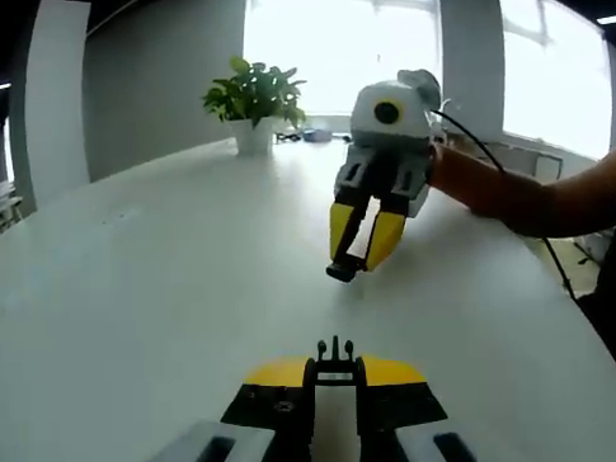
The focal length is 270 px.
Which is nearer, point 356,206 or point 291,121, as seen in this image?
point 356,206

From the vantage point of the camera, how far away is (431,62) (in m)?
1.73

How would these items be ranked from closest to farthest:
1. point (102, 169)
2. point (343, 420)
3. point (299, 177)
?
1. point (343, 420)
2. point (299, 177)
3. point (102, 169)

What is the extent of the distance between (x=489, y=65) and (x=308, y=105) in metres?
1.60

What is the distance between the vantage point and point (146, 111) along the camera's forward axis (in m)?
2.12

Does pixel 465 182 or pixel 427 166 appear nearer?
pixel 427 166

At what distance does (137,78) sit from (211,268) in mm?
2868

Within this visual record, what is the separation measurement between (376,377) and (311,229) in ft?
0.77

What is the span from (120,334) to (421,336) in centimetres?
20.9

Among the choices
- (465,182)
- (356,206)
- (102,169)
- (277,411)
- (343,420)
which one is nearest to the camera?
(277,411)

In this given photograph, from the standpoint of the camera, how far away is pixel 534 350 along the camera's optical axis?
0.386 feet

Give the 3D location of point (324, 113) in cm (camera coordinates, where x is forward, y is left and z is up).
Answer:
(204.7, -12.4, 95.7)

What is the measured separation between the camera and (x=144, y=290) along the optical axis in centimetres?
20.1

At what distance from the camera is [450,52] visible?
1.57 metres

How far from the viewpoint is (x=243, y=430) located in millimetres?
55

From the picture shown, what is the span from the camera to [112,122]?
2.18 metres

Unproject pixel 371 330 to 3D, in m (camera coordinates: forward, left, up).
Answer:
(0.161, -0.040, -0.064)

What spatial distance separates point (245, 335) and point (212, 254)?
12.1 cm

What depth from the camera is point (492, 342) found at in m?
0.14

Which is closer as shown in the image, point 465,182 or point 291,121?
point 465,182

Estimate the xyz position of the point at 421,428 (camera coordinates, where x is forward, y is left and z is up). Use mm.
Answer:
(53, -29, -53)

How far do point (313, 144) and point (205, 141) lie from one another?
1.50 meters

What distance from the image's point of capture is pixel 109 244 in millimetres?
283
